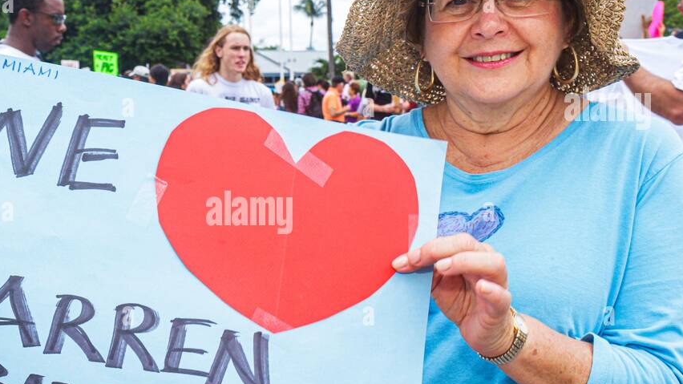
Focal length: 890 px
**depth from camera for the eyeglasses at pixel [503, 2]
[cm] Reply in plain English.**
About 86.9 centimeters.

**How far is the red paper heart at pixel [322, 216] from where the picture was taken? [cm] Reply in plain English.**
The red paper heart at pixel [322, 216] sits about 83.8 centimeters away.

**Any idea how far the red paper heart at pixel [322, 216] is from the elderly woman at pixel [519, 242]? [cm] Reply in plain English.**
Best guess: 18.2 centimeters.

**Distance of the elderly woman at pixel [519, 242] from the lens? [cm] Reply in plain English.**
Depth: 82.5 centimeters.

**What's the depth to the clear tape on heart at pixel [305, 161]? [cm] Reply in plain English.**
Depth: 85.3 centimeters.

**distance camera pixel [197, 175]
[cm] Reply in plain English.**
85.9 centimeters or so.

**What is the distance between the eyeglasses at pixel [503, 2] and the clear tape on heart at pixel [305, 161], measured point to point? [cm] Reply in plain English.**
Around 24.9 centimeters, point to point.

**Guess how far pixel [180, 289] is from the lens. [cm] Reply in plain English.**
Close to 85.2 centimeters.

